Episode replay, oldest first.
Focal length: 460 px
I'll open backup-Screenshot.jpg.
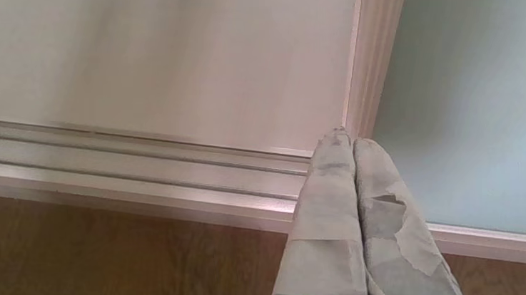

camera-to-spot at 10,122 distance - 30.1 inches
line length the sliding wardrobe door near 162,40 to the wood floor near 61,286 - 16.7 inches
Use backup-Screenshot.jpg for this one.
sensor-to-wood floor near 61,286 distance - 27.7 inches
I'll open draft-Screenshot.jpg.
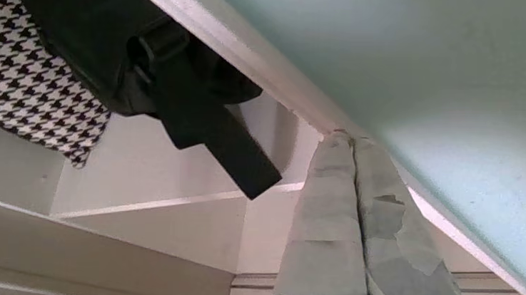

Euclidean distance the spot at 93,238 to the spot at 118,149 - 8.9 inches
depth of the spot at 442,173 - 5.9 inches
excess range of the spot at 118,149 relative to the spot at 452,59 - 23.4 inches
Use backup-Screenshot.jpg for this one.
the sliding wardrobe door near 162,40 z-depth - 31.9 inches
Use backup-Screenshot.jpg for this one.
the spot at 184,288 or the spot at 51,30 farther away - the spot at 51,30
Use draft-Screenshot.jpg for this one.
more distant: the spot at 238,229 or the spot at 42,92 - the spot at 238,229
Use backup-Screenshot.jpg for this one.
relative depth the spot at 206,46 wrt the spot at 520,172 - 13.6 inches
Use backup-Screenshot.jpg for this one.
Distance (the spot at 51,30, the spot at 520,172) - 30.4 inches
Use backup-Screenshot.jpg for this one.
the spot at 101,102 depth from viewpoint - 30.1 inches
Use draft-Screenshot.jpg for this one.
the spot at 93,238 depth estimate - 32.6 inches
